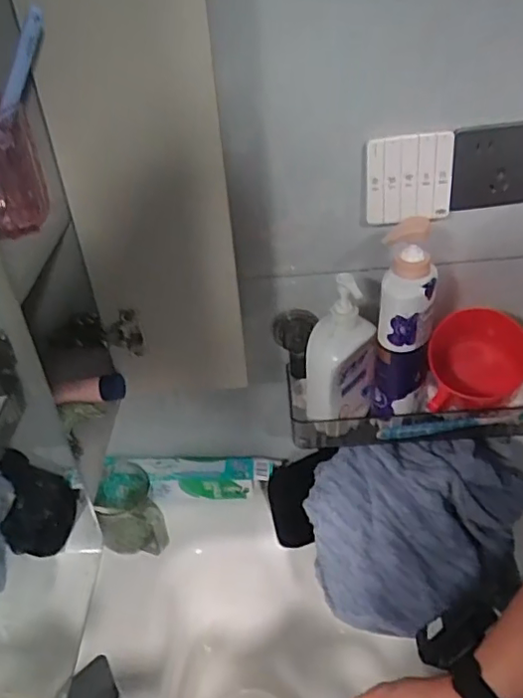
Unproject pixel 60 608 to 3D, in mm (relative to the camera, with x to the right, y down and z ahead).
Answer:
(-281, 360, 808)

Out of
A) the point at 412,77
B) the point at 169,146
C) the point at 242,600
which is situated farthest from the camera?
the point at 242,600

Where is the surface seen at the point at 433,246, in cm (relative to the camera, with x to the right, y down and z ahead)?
(18.7, -11.3, 63.2)

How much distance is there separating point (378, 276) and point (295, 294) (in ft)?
0.353

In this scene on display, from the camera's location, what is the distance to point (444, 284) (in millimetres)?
666

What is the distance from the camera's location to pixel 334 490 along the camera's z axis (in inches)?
25.58

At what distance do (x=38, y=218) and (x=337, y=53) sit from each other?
0.339 m

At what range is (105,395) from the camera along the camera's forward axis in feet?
2.066

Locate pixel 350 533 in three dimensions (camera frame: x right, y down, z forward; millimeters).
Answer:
(96, 200, 641)

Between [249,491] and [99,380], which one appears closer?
[99,380]

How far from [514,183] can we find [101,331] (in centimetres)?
46.1

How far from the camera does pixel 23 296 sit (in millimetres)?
579

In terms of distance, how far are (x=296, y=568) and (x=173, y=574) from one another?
0.542 feet

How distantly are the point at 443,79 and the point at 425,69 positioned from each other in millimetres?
45

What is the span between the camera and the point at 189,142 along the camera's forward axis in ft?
1.729

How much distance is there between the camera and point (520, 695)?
44.4 cm

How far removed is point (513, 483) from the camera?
686 mm

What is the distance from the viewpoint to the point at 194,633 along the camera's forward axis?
2.503ft

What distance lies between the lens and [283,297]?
0.724m

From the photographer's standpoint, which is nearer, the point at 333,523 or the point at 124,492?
the point at 333,523

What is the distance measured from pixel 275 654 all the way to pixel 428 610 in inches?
9.88

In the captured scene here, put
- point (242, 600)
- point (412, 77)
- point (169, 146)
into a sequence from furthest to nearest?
point (242, 600)
point (412, 77)
point (169, 146)
